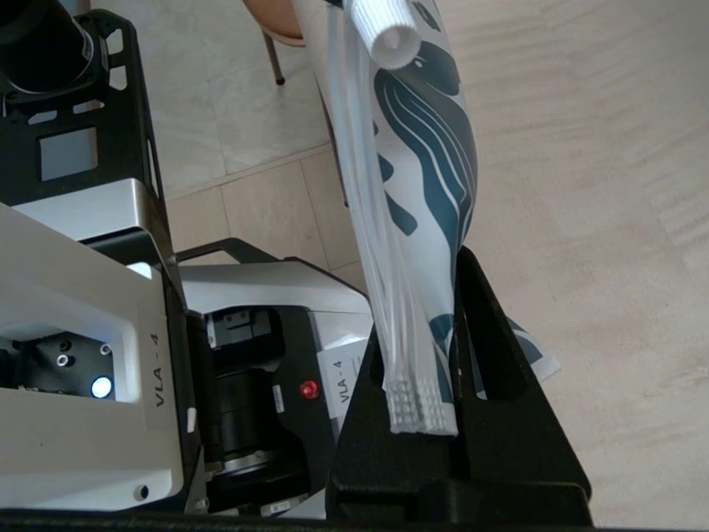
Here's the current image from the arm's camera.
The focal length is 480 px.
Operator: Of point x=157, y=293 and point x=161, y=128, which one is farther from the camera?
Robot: Point x=161, y=128.
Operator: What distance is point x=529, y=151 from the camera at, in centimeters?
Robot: 23.7 cm.
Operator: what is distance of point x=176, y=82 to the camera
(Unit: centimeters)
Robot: 133.5 cm.
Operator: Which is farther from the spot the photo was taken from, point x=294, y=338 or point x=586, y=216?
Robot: Point x=294, y=338.
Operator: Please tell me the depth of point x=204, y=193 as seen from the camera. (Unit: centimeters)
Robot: 119.8 cm.
